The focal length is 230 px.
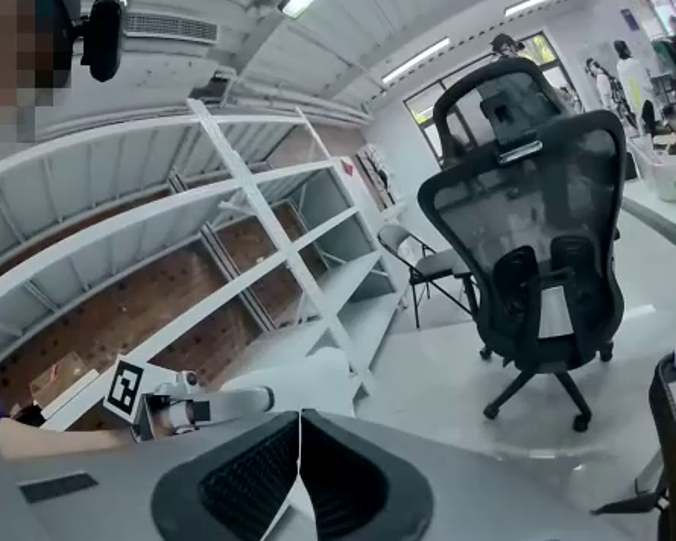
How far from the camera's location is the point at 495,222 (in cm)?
53.3

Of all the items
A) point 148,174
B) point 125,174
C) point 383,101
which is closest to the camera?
point 125,174

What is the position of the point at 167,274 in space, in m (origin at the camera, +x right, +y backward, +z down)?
(-1.008, -1.150, 0.002)

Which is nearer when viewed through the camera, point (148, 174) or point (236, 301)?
point (148, 174)

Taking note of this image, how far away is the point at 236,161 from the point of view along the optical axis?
3.378 feet

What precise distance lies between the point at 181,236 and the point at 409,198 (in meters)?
3.600

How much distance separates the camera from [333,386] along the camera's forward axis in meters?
0.233

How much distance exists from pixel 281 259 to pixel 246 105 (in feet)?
5.905

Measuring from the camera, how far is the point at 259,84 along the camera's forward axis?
180.9cm

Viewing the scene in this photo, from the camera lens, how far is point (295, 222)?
2.124 metres

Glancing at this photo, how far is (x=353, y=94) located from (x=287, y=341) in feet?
14.586

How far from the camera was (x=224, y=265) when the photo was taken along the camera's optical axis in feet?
4.578

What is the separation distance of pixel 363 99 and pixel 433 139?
5.382 ft

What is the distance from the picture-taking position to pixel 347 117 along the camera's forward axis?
3672 mm

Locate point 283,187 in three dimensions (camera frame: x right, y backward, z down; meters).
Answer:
(-0.413, -1.733, -0.656)

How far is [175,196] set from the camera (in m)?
0.734

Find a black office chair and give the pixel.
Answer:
(527, 257)

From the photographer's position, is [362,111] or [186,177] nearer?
[186,177]
